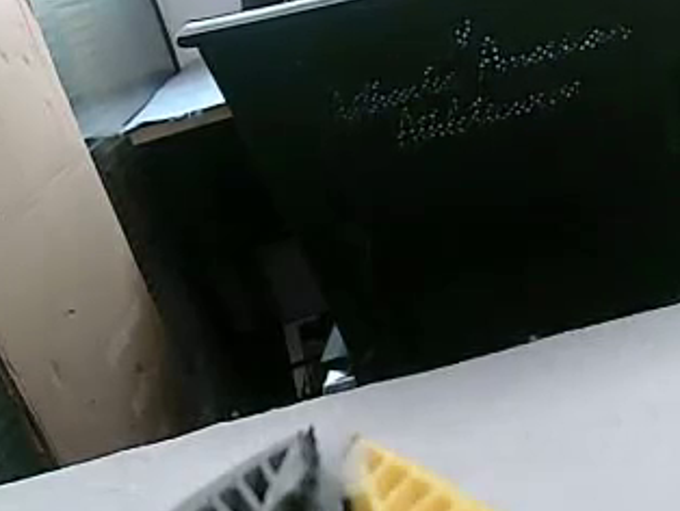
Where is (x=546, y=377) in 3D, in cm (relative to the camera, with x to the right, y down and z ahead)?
(9.8, 5.8, 45.7)

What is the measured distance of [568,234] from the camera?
63.3cm

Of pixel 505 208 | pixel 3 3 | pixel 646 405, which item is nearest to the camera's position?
pixel 646 405

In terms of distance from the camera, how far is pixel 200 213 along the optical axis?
69.24 inches

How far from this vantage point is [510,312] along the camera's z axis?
2.218 ft

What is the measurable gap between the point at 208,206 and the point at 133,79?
26.6 centimetres

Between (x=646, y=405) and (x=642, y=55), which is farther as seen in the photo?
(x=642, y=55)

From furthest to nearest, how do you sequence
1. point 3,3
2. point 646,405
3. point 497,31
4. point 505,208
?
point 3,3, point 505,208, point 497,31, point 646,405

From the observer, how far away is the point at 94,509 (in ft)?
1.596

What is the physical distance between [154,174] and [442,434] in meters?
1.258

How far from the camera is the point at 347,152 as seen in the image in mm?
600

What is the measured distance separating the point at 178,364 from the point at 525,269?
0.934 m

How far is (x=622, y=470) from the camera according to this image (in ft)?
1.239

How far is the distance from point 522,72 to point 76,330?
82.3 cm

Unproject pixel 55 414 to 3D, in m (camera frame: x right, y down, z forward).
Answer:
(-0.319, 0.179, 1.117)

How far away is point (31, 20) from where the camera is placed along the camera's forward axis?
134.0cm

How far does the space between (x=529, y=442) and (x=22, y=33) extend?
108.9 cm

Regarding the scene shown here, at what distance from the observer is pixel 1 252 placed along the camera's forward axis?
1.126 meters

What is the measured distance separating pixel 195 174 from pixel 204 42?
119.0 cm

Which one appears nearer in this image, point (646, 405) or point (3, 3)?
point (646, 405)

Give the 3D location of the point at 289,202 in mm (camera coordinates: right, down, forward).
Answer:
(-34, -36, 658)

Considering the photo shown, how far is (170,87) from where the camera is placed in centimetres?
185.5
